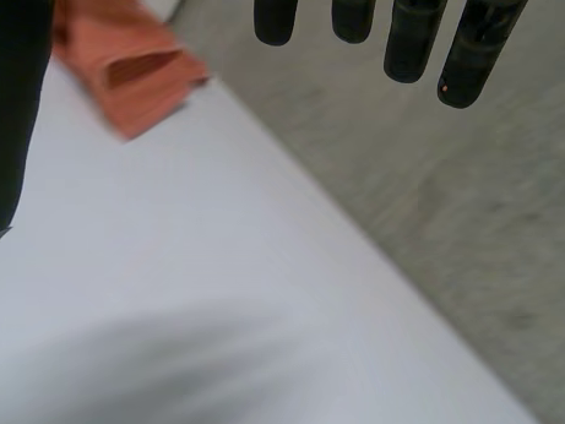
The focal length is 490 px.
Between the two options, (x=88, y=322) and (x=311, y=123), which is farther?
(x=311, y=123)

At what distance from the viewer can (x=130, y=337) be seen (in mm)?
283

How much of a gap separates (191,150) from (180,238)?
17.7 cm

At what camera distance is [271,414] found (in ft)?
1.01

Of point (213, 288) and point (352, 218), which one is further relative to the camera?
point (352, 218)

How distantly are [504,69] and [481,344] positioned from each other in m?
0.34

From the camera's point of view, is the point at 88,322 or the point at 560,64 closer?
the point at 88,322

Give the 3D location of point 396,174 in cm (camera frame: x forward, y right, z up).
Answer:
(67.9, 15.7, 5.2)

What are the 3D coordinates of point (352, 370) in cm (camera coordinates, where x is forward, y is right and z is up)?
(40.5, 5.8, -13.2)

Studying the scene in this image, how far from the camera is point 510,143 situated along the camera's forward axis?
23.61 inches

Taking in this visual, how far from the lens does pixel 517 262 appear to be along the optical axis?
0.59 m

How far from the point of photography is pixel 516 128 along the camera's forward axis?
596 millimetres

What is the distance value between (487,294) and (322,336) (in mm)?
292

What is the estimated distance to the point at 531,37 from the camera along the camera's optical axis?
0.59m

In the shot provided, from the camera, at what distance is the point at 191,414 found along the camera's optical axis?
0.884 feet

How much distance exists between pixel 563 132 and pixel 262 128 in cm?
42.4

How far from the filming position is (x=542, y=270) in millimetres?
579

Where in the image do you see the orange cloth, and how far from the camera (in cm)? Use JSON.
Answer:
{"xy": [120, 53], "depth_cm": 50.5}
